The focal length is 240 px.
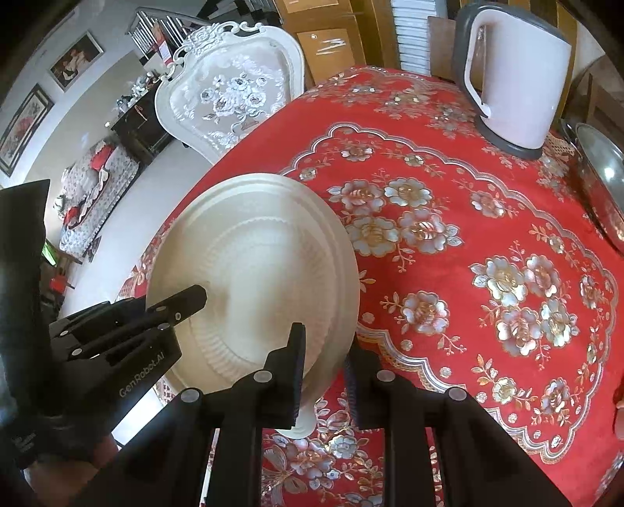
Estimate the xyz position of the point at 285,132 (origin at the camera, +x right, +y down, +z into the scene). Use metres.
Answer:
(-0.063, -0.260, 0.403)

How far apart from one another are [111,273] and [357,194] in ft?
8.173

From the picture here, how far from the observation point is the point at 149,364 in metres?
0.080

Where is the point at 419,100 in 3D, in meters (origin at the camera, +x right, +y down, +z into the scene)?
(0.201, -0.334, 0.359)

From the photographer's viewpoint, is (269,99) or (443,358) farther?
(269,99)

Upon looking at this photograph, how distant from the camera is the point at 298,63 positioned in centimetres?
54.0

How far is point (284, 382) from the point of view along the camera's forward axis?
3.25 inches

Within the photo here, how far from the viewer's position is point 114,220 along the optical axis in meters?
2.099

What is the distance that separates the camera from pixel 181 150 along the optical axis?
216.7 cm

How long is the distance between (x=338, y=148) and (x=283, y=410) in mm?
366

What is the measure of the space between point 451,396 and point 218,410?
0.081m

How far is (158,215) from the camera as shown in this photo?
5.777 feet

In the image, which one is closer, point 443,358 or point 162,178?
point 443,358

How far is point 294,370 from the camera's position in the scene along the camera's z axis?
9.0 cm

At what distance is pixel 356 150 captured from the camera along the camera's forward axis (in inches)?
13.12

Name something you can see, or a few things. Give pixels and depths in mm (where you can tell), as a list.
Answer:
- cream plate [254, 265]: 169 mm
- table [468, 233]: 238 mm
- glass lid [606, 156]
- ornate white chair [233, 90]: 567 mm

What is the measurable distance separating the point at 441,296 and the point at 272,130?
42.2 centimetres

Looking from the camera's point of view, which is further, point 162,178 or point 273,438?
point 162,178
